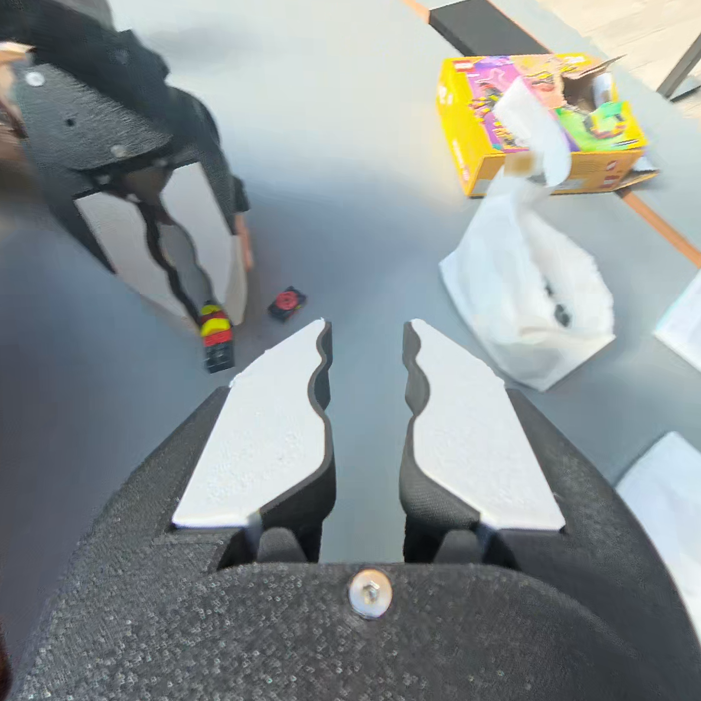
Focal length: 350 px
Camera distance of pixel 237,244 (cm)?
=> 21.0 cm.
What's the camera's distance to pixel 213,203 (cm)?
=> 20.0 cm.
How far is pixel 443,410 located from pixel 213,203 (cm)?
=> 18.1 cm.
